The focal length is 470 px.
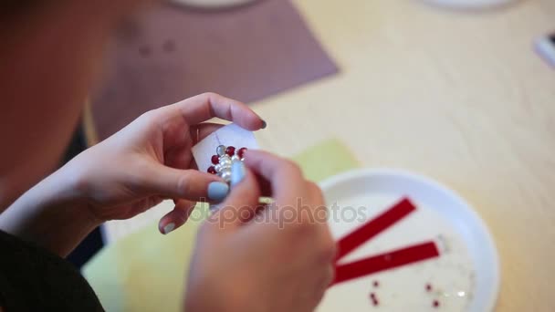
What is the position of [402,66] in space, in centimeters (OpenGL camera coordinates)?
(20, 15, -77)

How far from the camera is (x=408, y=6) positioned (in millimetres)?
853

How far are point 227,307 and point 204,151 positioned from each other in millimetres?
182

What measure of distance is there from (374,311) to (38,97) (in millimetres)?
393

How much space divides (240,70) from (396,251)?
0.40 meters

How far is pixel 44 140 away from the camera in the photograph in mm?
344

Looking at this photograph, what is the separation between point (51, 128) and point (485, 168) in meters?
0.53

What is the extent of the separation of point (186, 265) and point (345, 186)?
222 mm

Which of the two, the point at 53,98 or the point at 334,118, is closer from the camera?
the point at 53,98

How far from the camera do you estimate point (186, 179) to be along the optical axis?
1.32 feet

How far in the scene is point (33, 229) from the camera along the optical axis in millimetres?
490

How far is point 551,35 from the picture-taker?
0.76 metres

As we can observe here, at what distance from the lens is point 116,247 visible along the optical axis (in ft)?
1.95

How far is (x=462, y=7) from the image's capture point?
82 cm

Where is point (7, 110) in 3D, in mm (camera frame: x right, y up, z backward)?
(-175, 29, -305)

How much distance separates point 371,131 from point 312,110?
0.32ft

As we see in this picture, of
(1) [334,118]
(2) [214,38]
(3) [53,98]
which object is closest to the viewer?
(3) [53,98]

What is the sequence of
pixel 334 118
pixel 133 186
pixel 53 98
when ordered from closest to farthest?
pixel 53 98
pixel 133 186
pixel 334 118

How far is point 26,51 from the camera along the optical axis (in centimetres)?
28

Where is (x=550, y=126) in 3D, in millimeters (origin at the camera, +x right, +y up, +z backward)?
(382, 41, -656)

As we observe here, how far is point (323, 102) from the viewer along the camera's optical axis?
73 cm

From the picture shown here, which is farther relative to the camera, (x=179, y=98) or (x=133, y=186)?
(x=179, y=98)
